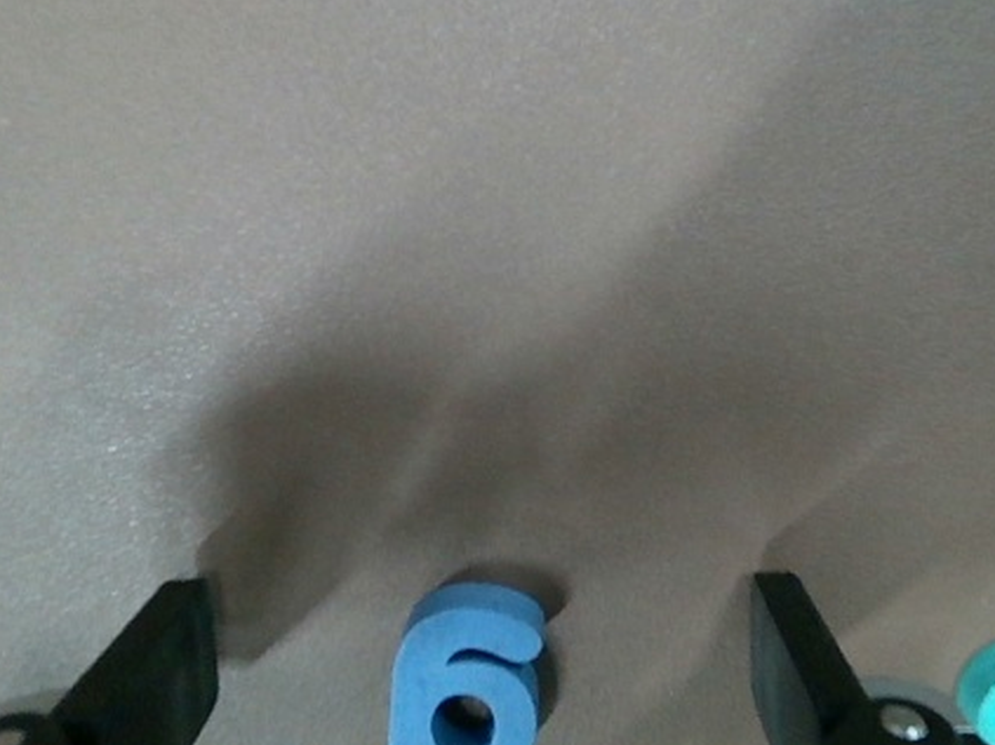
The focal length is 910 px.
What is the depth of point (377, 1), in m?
0.134
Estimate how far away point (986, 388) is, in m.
0.141
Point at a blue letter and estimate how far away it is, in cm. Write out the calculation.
Pixel: (466, 685)
Edges: (390, 680), (540, 694)
Size in pixels = √((540 - 390)² + (694 - 680)²) = 151 px
Actual size ≈ 2.4 cm
Depth = focal length · actual size / size in pixels = 910 · 2.4 / 151 = 14.5 cm
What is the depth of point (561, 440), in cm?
14.4
